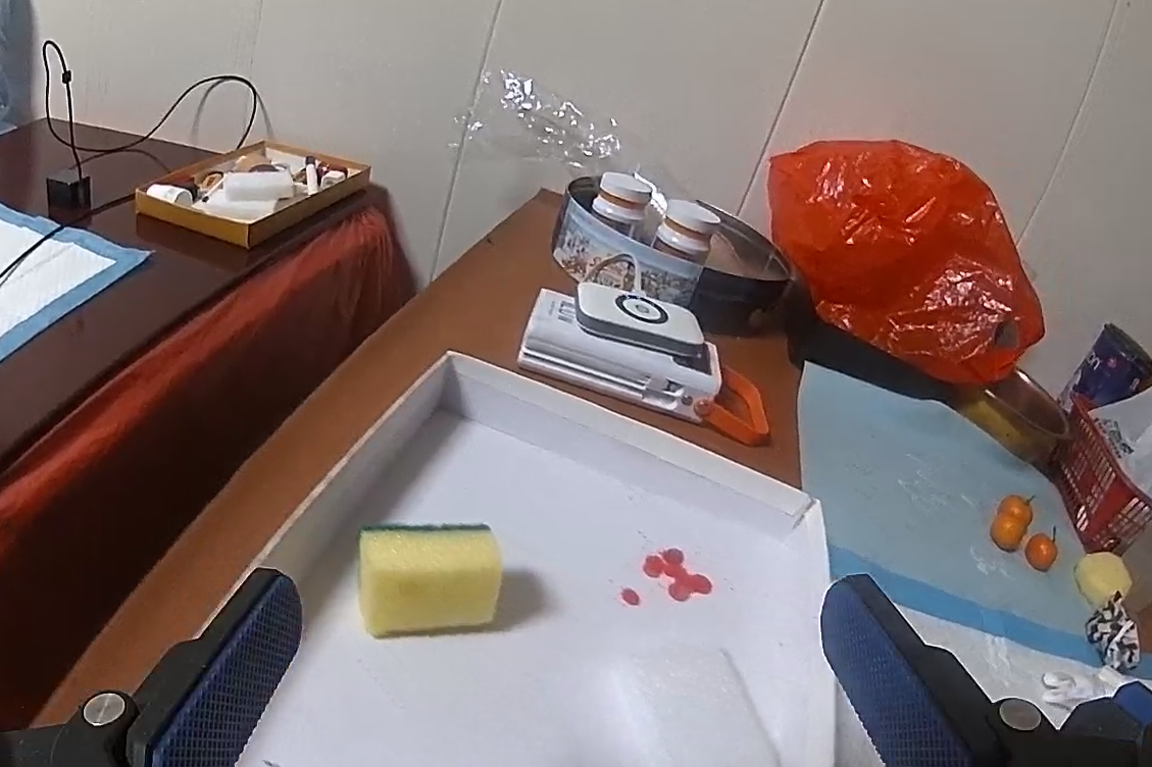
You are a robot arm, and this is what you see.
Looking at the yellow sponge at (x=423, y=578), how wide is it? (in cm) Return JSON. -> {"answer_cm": 6}
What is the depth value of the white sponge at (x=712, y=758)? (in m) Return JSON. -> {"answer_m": 0.23}
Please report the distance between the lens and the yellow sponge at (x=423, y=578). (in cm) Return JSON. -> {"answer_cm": 25}
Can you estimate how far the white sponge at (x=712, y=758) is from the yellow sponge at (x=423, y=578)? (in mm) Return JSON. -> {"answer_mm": 146}
